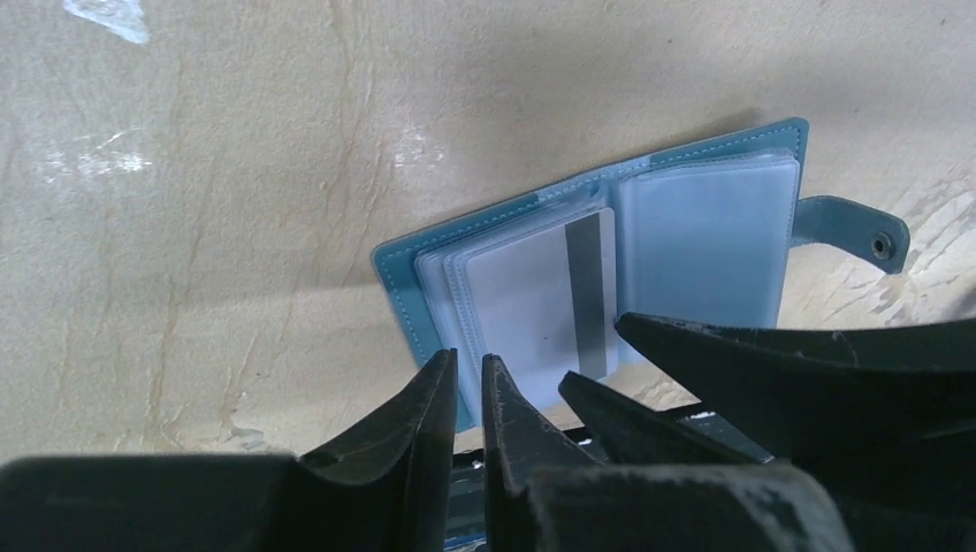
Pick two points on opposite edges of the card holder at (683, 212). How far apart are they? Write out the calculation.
Actual span: about 18.0 cm
Opposite edges: (410, 344), (825, 197)
Span in pixels = sqrt((825 - 410)^2 + (344 - 197)^2) = 440 px
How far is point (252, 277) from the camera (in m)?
0.15
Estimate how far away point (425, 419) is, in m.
0.09
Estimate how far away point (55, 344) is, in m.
0.14
